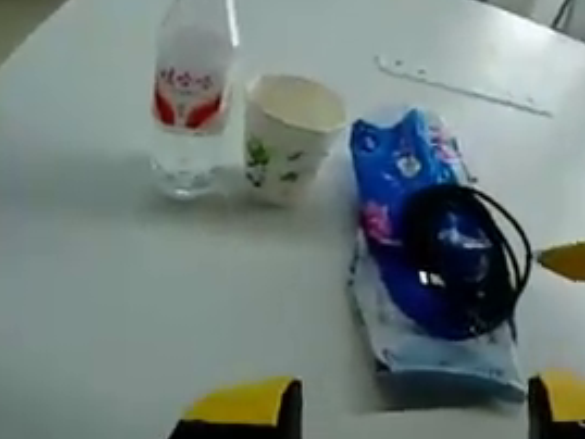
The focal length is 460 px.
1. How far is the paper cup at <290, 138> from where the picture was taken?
29.5cm.
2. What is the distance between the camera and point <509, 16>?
Roughly 103.3cm from the viewpoint.
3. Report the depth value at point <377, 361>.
Around 25.4cm.
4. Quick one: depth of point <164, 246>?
30.1cm from the camera.
